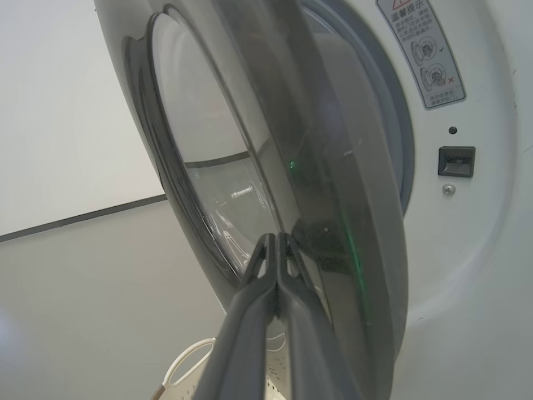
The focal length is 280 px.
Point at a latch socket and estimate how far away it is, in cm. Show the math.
Pixel: (456, 161)
Edge pixels: (456, 147), (456, 177)
Size in the image = 177 - 147 = 30 px
Real size ≈ 2.1 cm
Depth = focal length * real size / size in the image = 280 * 2.1 / 30 = 19.6 cm
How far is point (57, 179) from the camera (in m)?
1.446
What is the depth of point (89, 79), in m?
1.321
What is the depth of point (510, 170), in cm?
15.9
